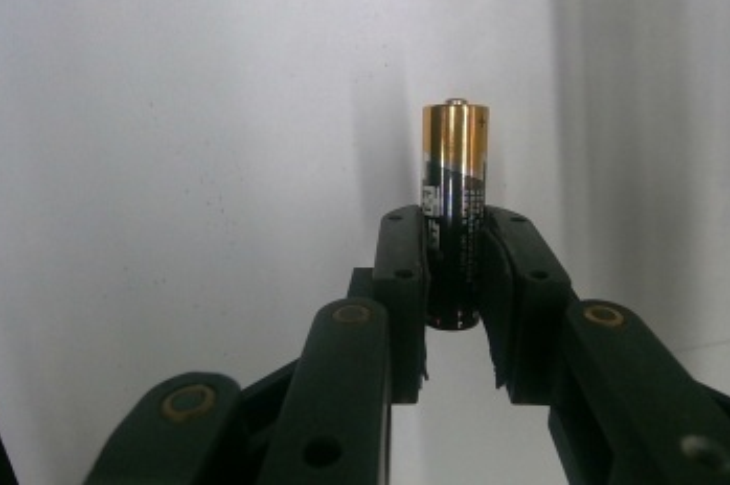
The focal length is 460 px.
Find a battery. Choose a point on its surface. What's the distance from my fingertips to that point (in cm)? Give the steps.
Where the fingertips would meet: pixel (451, 260), depth ≈ 11.2 cm
Battery: pixel (454, 120), depth ≈ 8.7 cm
Ahead = object depth - fingertip depth = 8.7 - 11.2 = -2.5 cm
Right of the fingertips ≈ -0.1 cm
Down from the fingertips ≈ -2.8 cm
Distance = √(ahead² + right² + down²) = √((-2.5)² + (-0.1)² + (-2.8)²) = 3.8 cm
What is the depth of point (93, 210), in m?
0.128
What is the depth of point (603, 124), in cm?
13.4
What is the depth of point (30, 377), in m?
0.138
